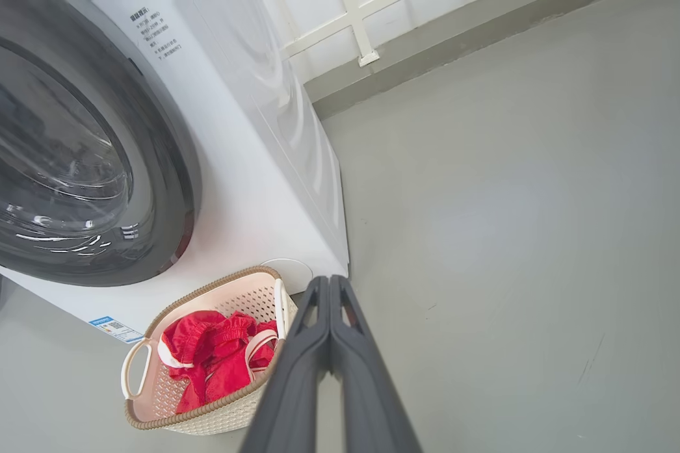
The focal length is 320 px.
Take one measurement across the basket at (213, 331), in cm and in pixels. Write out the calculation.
Actual size ≈ 24.0 cm
Opposite edges: (169, 430), (240, 271)
Size in pixels = sqrt((240 - 169)^2 + (430 - 271)^2) = 174 px
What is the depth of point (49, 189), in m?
0.461
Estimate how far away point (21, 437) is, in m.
0.719
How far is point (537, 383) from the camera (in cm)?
35.5
